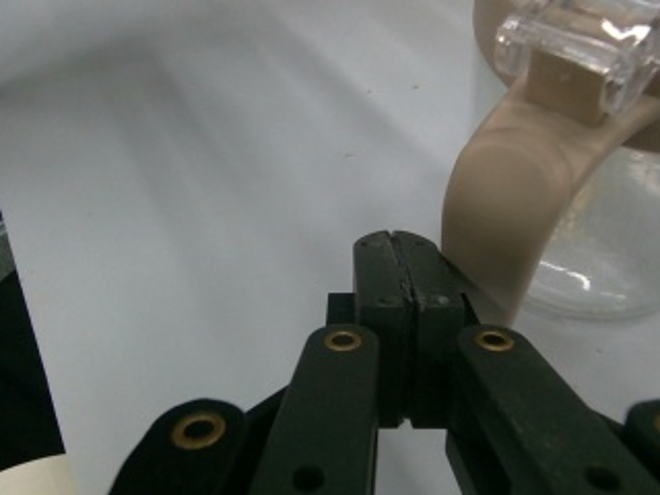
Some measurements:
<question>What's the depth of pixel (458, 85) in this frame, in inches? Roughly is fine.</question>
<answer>Looks like 8 inches.</answer>
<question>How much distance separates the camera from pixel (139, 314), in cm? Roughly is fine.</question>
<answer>Looks like 17 centimetres.</answer>
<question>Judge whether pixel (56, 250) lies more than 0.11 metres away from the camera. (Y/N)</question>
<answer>Y</answer>
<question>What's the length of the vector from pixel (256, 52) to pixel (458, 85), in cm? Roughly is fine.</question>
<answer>My estimate is 11 centimetres.</answer>
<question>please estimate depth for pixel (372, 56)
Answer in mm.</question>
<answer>Pixel (372, 56) sits about 217 millimetres away.</answer>
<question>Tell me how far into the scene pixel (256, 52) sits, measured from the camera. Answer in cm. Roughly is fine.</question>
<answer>The camera is 24 centimetres from pixel (256, 52).</answer>
